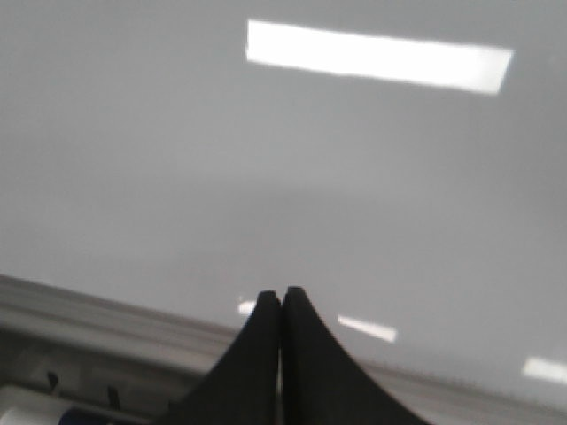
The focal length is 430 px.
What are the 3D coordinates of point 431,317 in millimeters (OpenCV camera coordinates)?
(71, 56, 212)

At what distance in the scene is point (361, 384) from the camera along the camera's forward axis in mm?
73

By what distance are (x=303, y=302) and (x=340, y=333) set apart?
122 millimetres

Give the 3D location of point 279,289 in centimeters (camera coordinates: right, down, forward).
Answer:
(-0.4, 4.5, 22.6)

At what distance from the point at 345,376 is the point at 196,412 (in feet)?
0.084

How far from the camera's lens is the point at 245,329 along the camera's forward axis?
0.092 meters

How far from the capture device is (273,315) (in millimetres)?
98

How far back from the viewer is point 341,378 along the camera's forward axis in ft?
0.243

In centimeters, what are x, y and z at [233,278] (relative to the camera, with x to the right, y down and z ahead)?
(-2.8, 4.0, 22.9)

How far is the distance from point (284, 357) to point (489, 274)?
145mm

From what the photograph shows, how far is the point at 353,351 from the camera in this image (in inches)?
8.51

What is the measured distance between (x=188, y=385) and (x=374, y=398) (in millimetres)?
201

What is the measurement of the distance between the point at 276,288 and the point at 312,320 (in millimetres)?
132

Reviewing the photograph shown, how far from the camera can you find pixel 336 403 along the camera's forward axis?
0.066 metres

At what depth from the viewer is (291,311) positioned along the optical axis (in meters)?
0.099

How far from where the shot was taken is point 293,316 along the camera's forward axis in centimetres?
9.7

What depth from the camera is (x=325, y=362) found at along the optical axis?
0.259 feet
